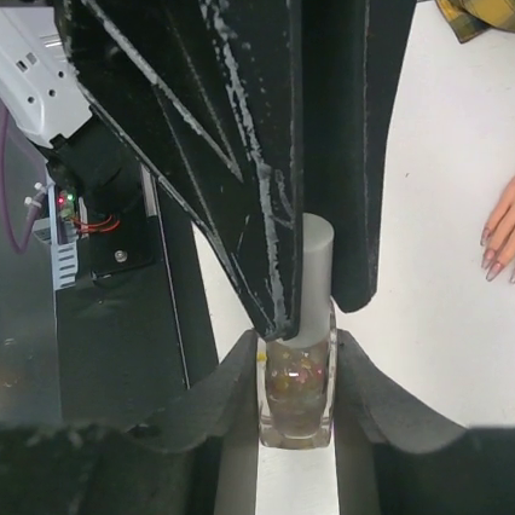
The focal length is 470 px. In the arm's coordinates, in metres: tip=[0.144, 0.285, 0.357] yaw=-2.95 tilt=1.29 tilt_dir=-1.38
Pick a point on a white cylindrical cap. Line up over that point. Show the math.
White cylindrical cap: at (318, 231)
Spot straight below the gripper: (298, 340)
Error right in the picture ≈ 0.005 m
Error up in the picture ≈ 0.009 m
Picture right, in the arm's axes = (cos(yaw), sin(yaw)) = (cos(-2.95), sin(-2.95)) = (-0.982, -0.190)
Picture up, in the arm's axes = (-sin(yaw), cos(yaw)) = (0.190, -0.982)
Move = error right × picture right + error up × picture up = 0.005 × (-0.982, -0.190) + 0.009 × (0.190, -0.982) = (-0.003, -0.010) m
Goal = tip + move = (0.144, 0.285) + (-0.003, -0.010) = (0.141, 0.275) m
Length of the move = √((-0.003)² + (-0.010)²) = 0.010 m
Lined up already (within 0.02 m)? 0.010 < 0.02, so yes
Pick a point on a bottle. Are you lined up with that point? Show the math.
Bottle: at (296, 369)
Spot straight below the gripper: (298, 340)
Error right in the picture ≈ 0.000 m
Error up in the picture ≈ -0.016 m
Picture right, in the arm's axes = (cos(yaw), sin(yaw)) = (cos(-2.95), sin(-2.95)) = (-0.982, -0.190)
Picture up, in the arm's axes = (-sin(yaw), cos(yaw)) = (0.190, -0.982)
Move = error right × picture right + error up × picture up = 0.000 × (-0.982, -0.190) + (-0.016) × (0.190, -0.982) = (-0.003, 0.016) m
Goal = tip + move = (0.144, 0.285) + (-0.003, 0.016) = (0.141, 0.301) m
Length of the move = √((-0.003)² + 0.016²) = 0.016 m
Lined up (within 0.02 m)? 0.016 < 0.02, so yes
